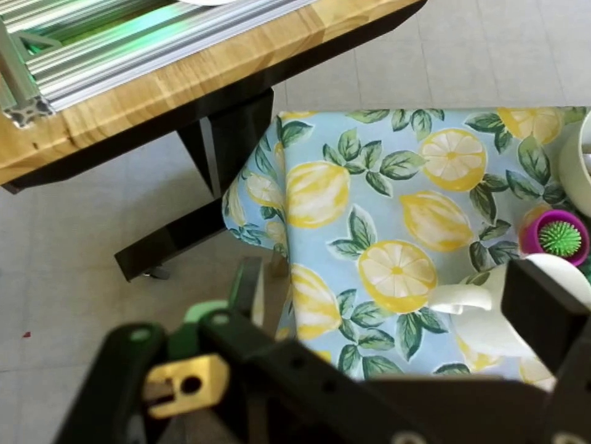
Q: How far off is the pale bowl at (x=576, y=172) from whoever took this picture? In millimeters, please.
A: about 453 millimeters
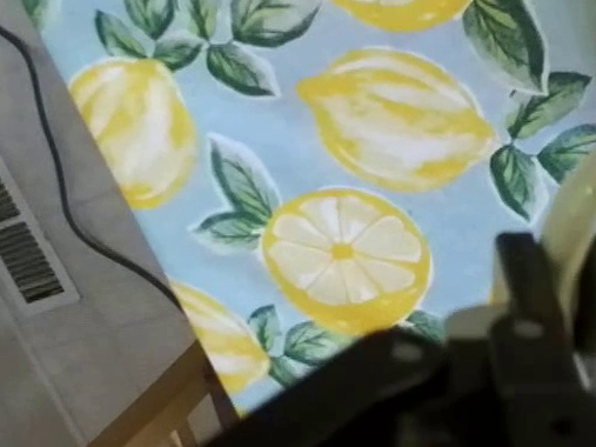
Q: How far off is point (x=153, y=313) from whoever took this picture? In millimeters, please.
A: about 1488 millimeters
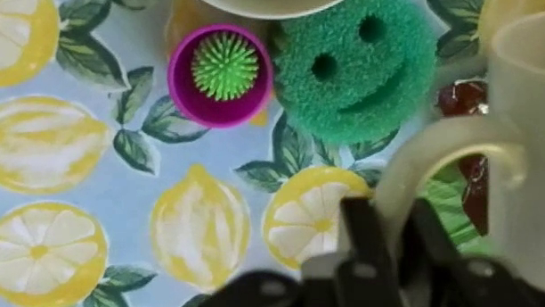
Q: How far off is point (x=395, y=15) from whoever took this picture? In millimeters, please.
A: about 373 millimeters
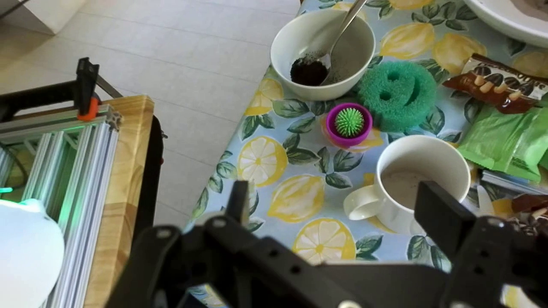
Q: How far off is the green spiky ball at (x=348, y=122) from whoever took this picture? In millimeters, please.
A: about 414 millimeters
